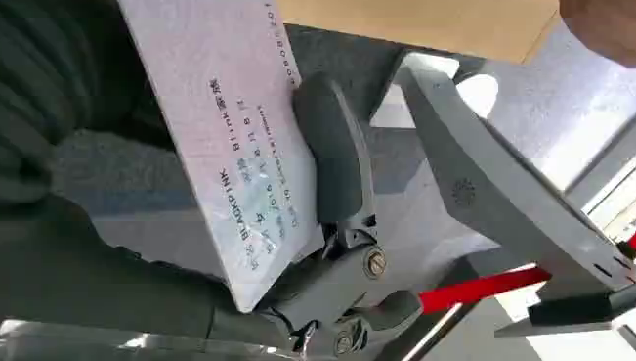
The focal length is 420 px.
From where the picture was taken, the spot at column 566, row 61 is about 202.2 cm away.
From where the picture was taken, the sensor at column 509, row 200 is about 117.3 cm away.
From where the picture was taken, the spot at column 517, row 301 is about 302.2 cm away.
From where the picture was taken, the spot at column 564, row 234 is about 111.2 cm away.
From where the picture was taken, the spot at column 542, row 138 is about 248.0 cm away.
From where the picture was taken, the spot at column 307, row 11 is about 39.2 cm away.
